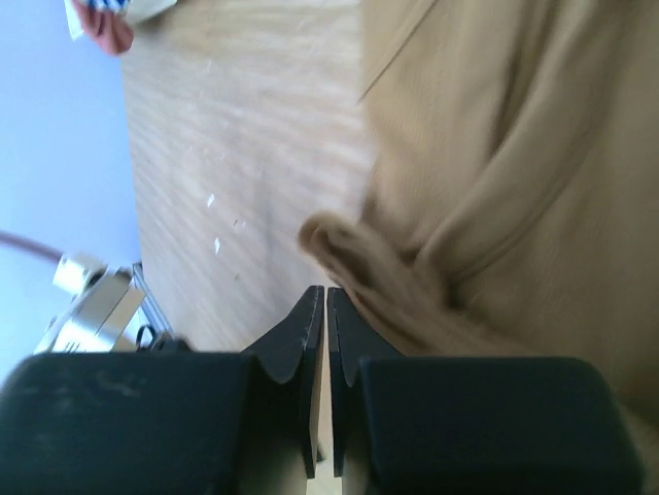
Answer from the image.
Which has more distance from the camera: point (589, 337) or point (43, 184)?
point (43, 184)
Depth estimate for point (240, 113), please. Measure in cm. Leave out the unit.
28.9
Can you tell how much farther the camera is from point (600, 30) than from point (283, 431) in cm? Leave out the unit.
4.4
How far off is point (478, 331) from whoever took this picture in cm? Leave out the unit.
14.3
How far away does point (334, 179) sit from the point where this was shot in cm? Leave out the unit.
21.5
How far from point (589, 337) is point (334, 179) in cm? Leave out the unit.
13.6
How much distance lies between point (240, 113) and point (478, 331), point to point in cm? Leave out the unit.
22.6
